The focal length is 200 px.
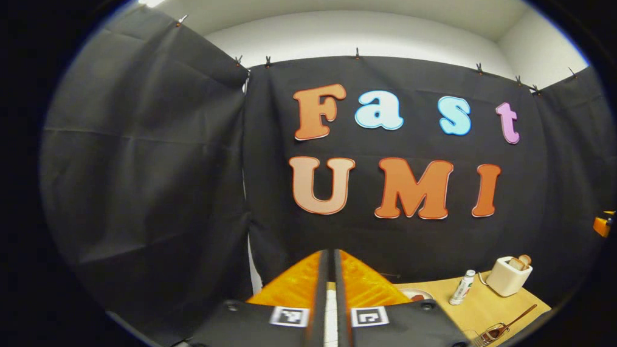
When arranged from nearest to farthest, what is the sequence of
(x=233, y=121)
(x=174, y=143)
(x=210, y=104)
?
(x=174, y=143) < (x=210, y=104) < (x=233, y=121)

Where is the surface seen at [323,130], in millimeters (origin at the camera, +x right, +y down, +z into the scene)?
(65, -225, 883)

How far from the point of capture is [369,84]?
80.9 centimetres

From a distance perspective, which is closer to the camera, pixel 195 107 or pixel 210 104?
pixel 195 107

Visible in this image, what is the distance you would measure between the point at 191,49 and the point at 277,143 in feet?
2.368

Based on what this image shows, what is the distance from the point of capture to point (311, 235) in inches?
35.51

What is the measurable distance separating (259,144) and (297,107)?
302mm

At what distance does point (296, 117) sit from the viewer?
3.079 ft

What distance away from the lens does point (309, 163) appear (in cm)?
90.5

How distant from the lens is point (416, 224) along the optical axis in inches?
28.32

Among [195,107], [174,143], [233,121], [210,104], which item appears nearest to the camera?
[174,143]

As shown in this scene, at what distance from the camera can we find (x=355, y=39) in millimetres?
845

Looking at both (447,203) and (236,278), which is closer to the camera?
(447,203)

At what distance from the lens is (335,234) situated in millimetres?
855

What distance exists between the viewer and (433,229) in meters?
0.689

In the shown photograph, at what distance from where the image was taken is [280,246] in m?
1.017

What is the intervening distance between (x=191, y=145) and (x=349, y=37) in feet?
3.489

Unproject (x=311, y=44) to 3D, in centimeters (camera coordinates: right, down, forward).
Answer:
(-0.9, -88.7, 93.9)

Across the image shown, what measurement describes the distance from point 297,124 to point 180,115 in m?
0.562

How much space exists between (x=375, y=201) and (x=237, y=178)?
70.5 centimetres

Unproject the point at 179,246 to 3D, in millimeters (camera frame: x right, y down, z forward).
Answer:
(-515, 318, 584)

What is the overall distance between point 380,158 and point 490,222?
660mm

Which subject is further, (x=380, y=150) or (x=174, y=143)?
(x=380, y=150)
